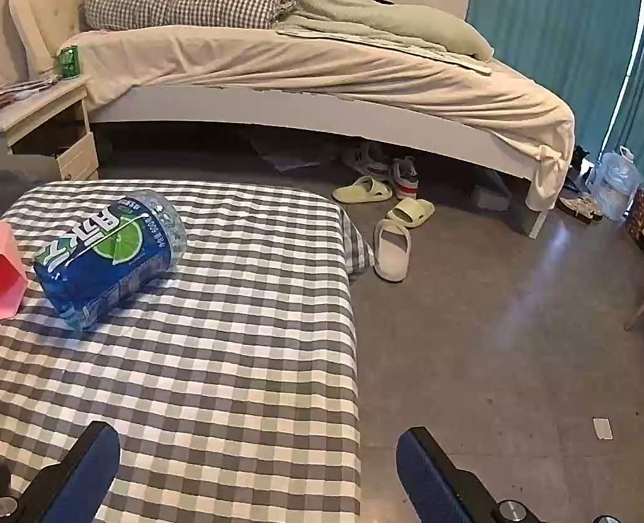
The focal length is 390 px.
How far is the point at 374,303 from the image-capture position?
1.07m

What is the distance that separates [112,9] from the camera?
45.46 inches

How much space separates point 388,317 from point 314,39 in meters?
0.93

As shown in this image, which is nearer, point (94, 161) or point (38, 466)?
point (38, 466)

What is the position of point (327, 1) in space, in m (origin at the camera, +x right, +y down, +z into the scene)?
(0.077, -1.218, 1.524)

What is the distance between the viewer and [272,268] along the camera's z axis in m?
0.34

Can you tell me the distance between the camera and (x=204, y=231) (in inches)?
14.30

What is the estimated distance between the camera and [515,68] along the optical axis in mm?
2435

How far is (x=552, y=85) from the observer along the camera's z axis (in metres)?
2.46

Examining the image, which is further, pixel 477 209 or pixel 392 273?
pixel 477 209

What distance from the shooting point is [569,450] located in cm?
78.3

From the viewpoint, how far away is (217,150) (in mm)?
1676

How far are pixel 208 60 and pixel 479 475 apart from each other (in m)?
1.45

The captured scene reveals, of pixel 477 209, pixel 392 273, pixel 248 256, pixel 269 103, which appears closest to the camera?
pixel 248 256

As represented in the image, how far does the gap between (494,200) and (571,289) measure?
0.52 meters

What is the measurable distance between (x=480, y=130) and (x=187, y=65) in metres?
1.04

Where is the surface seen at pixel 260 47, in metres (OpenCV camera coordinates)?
(-0.176, -0.733, 1.164)

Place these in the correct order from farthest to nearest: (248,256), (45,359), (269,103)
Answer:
(269,103) → (248,256) → (45,359)

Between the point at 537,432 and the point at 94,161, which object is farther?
the point at 94,161

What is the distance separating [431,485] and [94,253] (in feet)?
0.80

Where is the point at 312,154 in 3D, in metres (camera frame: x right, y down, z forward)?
(-0.031, -0.472, 1.682)

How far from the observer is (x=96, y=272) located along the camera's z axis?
23.1cm

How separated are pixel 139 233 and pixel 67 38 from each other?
1.55 m
